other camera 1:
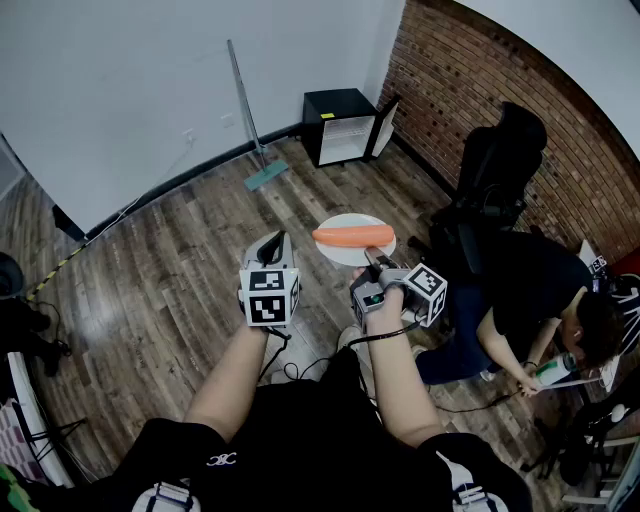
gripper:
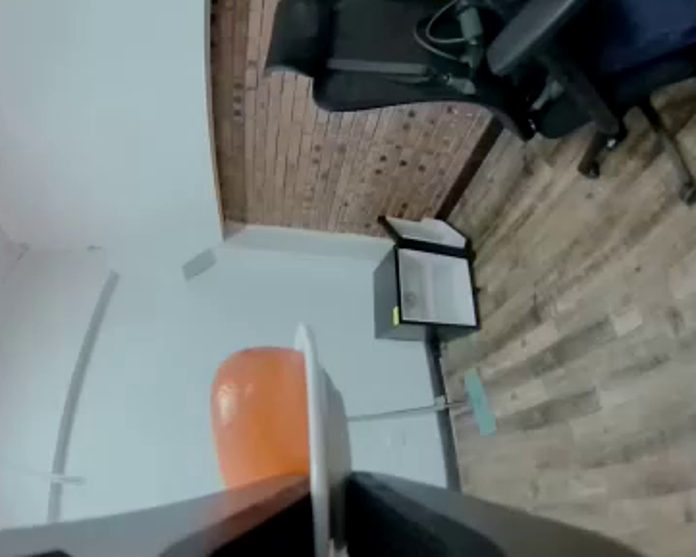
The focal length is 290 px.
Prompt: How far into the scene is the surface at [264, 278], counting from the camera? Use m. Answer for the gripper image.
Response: Its depth is about 1.82 m.

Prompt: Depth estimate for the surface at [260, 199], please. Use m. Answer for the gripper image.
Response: 1.73 m, roughly.

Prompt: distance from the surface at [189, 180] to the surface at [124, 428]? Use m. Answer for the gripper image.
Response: Looks like 1.32 m.

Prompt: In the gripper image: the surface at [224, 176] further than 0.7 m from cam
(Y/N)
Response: Y

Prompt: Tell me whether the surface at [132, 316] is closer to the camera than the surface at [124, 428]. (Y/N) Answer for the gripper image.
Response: N

